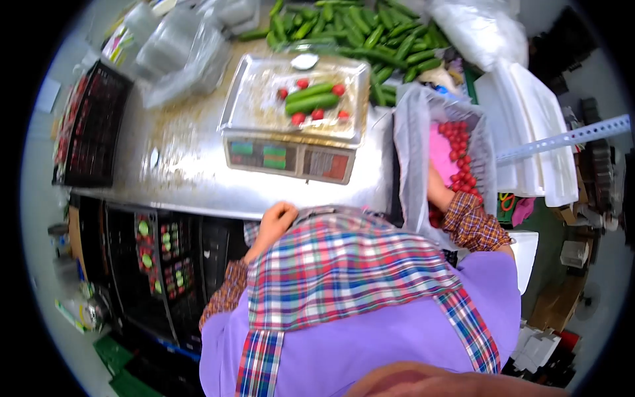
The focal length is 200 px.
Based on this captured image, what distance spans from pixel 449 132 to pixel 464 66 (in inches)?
12.61

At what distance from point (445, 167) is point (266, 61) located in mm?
567

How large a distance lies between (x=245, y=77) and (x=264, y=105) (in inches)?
4.22

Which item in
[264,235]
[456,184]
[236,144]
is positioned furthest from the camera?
[456,184]

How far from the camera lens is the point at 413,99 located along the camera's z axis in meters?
0.388

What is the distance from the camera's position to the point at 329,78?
421 mm

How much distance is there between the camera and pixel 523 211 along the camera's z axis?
0.474m

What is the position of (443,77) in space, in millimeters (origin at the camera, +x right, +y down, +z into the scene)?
(370, -397, 485)

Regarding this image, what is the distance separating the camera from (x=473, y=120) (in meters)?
0.447

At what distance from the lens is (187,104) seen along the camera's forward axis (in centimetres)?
47.7

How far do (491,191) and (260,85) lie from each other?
24.97 inches

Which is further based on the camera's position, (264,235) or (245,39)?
(245,39)

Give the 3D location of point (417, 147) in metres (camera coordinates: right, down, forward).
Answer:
(0.189, -0.115, 0.392)

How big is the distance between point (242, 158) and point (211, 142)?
0.142 metres

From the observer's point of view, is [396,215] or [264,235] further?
[396,215]

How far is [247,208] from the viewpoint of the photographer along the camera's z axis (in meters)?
0.513

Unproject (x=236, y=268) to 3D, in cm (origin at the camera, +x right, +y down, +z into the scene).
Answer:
(-18.5, 13.4, 35.9)

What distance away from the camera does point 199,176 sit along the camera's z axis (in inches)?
19.50

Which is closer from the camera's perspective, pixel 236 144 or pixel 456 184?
pixel 236 144

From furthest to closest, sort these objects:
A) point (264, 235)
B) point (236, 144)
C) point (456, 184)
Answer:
point (456, 184) → point (236, 144) → point (264, 235)

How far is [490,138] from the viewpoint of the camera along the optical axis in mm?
395

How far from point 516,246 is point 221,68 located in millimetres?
1270

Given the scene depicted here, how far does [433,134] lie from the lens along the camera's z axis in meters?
0.510
